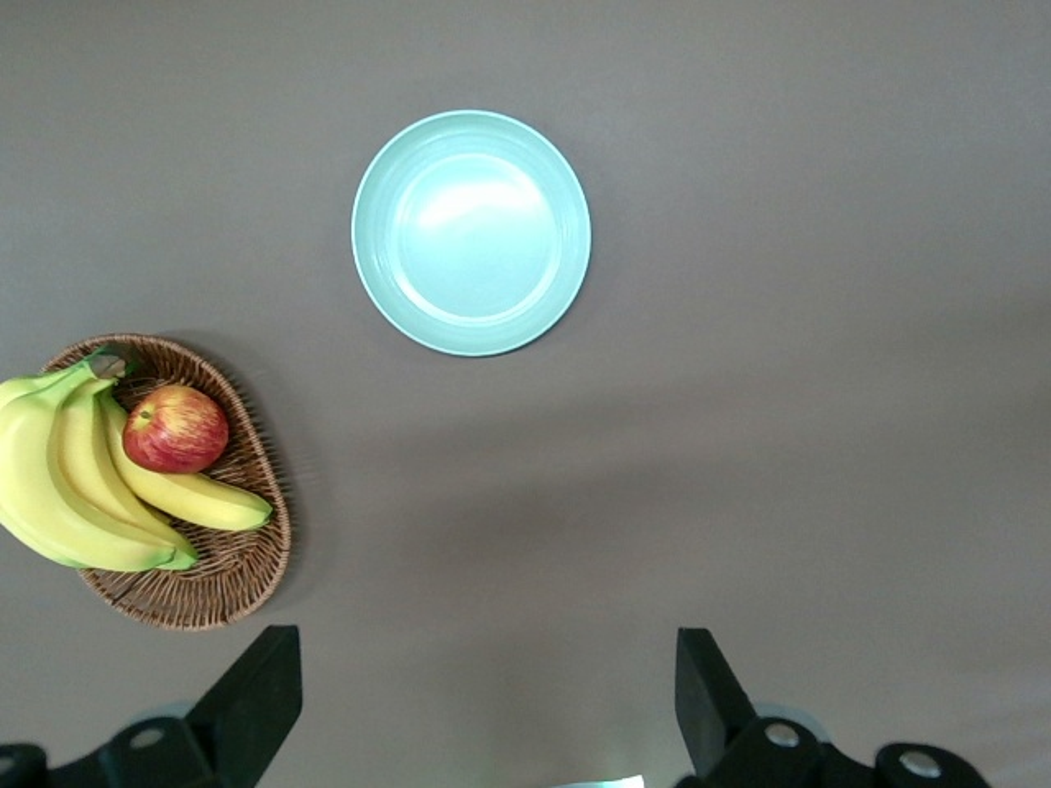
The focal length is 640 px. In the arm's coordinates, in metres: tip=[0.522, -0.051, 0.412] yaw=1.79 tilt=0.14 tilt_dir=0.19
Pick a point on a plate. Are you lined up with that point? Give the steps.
Plate: pixel (468, 220)
Going straight down, the gripper lands at: (520, 365)
Offset right in the image ≈ -0.042 m
Offset up in the image ≈ 0.126 m
Image right, in the arm's axes = (cos(yaw), sin(yaw)) = (cos(1.79), sin(1.79)) = (-0.217, 0.976)
Image up, in the arm's axes = (-sin(yaw), cos(yaw)) = (-0.976, -0.217)
Move = offset right × image right + offset up × image up = -0.042 × (-0.217, 0.976) + 0.126 × (-0.976, -0.217) = (-0.114, -0.068) m
Goal = tip + move = (0.522, -0.051) + (-0.114, -0.068) = (0.408, -0.119) m
Distance to move = √((-0.114)² + (-0.068)²) = 0.133 m
Lined up (within 0.02 m)? 0.133 ≥ 0.02, so no
